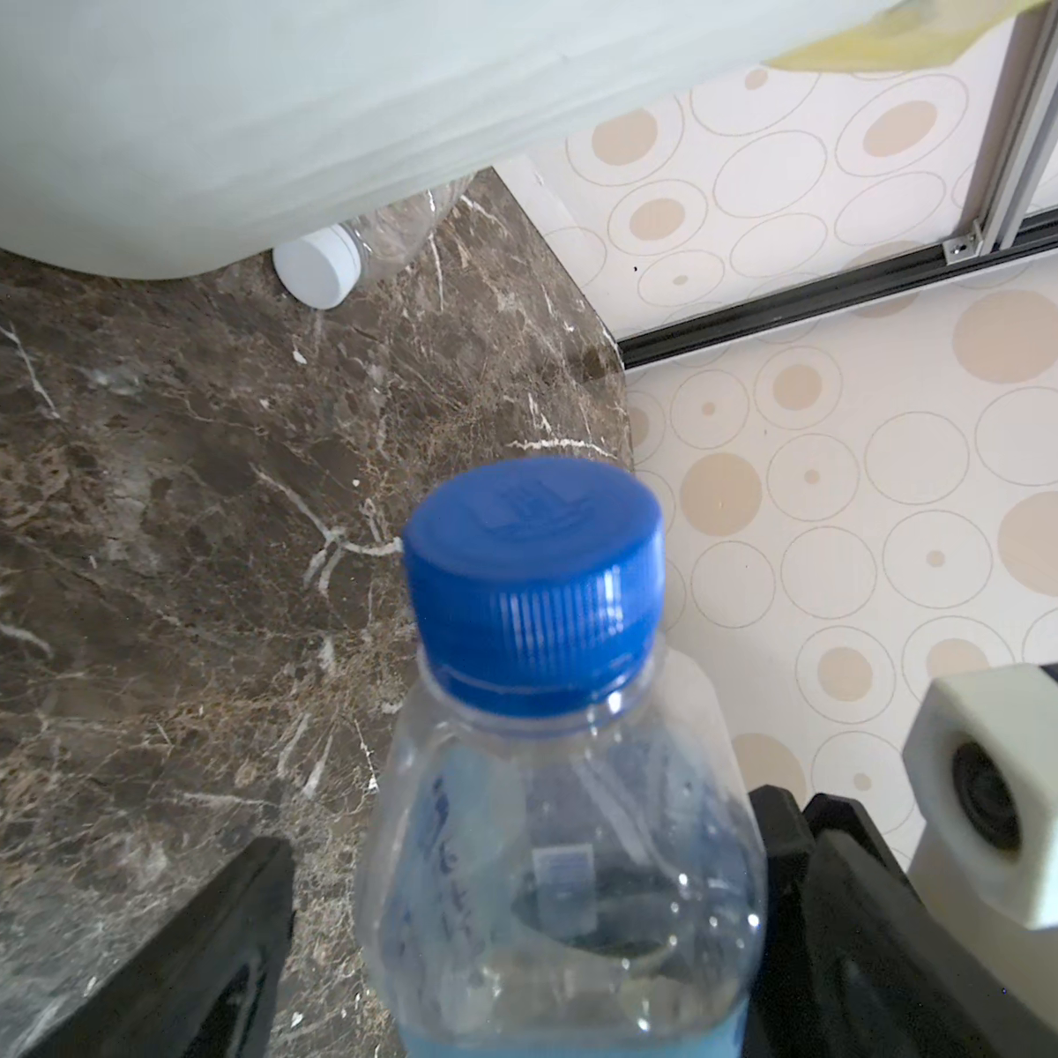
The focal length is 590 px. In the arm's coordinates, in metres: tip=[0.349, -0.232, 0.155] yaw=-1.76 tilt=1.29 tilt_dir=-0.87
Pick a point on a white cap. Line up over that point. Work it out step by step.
White cap: pixel (319, 264)
Where the gripper would land: (19, 843)
Error right in the picture ≈ 0.038 m
Error up in the picture ≈ 0.199 m
Picture right, in the arm's axes = (cos(yaw), sin(yaw)) = (cos(-1.76), sin(-1.76)) = (-0.188, -0.982)
Picture up, in the arm's axes = (-sin(yaw), cos(yaw)) = (0.982, -0.188)
Move = error right × picture right + error up × picture up = 0.038 × (-0.188, -0.982) + 0.199 × (0.982, -0.188) = (0.188, -0.075) m
New position = tip + move = (0.349, -0.232) + (0.188, -0.075) = (0.537, -0.307) m
Length of the move = √(0.188² + (-0.075)²) = 0.202 m
Lined up before moving (within 0.02 m)? 0.202 ≥ 0.02, so no
